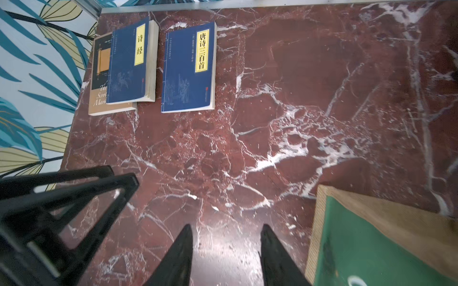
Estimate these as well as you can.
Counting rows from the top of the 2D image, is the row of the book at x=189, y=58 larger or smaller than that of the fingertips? smaller
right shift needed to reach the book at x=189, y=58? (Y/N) N
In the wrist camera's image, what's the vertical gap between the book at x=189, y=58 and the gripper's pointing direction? 8.1 cm up
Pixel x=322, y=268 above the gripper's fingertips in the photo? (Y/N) N
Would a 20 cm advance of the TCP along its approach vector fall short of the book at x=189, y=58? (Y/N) Y
